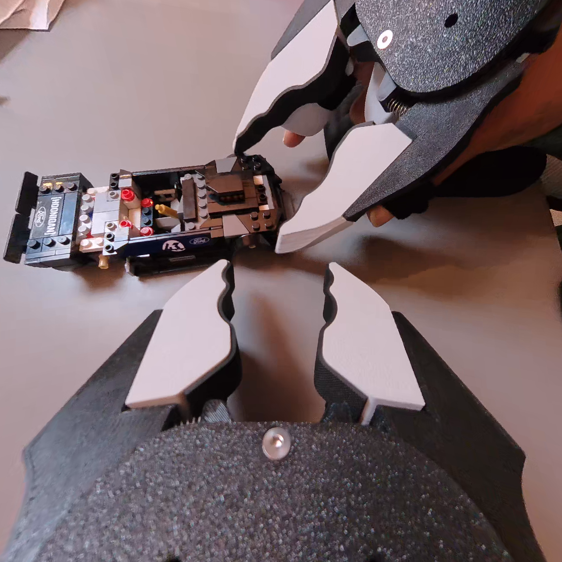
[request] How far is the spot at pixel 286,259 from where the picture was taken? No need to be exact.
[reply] 17 centimetres
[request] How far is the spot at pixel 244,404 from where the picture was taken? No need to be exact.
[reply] 14 centimetres
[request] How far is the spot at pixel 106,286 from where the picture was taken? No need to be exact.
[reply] 16 centimetres
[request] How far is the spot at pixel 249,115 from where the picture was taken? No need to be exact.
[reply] 15 centimetres
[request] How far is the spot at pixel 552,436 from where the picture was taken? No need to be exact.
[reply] 14 centimetres
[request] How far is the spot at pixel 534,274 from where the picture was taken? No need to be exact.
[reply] 18 centimetres
